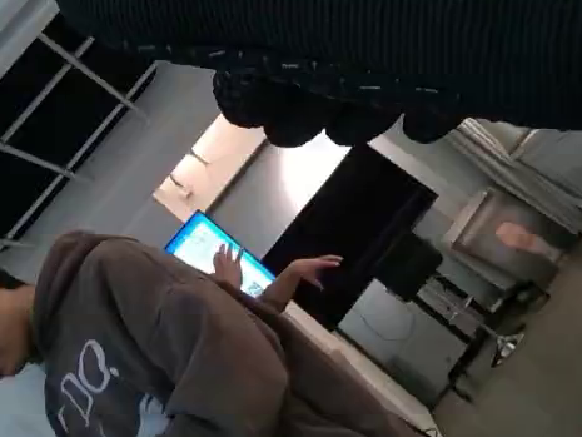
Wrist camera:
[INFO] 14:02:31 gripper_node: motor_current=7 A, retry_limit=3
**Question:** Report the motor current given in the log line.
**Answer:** 7 A

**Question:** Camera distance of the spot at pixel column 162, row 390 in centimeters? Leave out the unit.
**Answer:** 54.3

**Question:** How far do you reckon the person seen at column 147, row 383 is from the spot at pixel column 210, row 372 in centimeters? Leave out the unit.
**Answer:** 10.1

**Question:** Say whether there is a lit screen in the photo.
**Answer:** Yes, there is.

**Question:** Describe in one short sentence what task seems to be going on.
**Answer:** Someone in a hooded top is holding their hands out in front of them indoors, but the exact task isn't clear.

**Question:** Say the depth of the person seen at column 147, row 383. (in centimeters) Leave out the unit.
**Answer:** 55.2

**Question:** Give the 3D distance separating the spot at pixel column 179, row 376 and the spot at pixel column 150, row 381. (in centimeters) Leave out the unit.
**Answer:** 5.7

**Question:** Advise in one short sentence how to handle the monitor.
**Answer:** Hold it by its frame and avoid pressing on the display.

